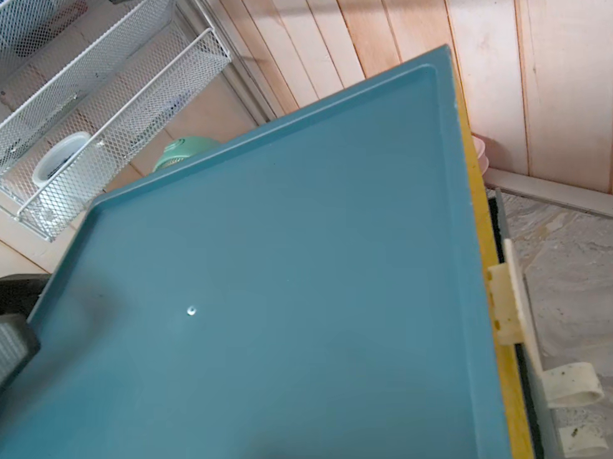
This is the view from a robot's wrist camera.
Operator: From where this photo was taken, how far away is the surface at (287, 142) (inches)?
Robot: Maybe 7.8 inches.
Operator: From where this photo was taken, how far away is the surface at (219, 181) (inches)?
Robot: Maybe 8.2 inches.
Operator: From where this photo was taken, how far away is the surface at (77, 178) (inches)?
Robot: Maybe 21.6 inches.
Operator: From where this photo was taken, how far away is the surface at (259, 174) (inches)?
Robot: Maybe 7.6 inches.
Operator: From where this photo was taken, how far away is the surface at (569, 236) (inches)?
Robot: Maybe 13.0 inches.
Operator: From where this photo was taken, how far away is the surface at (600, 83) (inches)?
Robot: Maybe 12.5 inches.
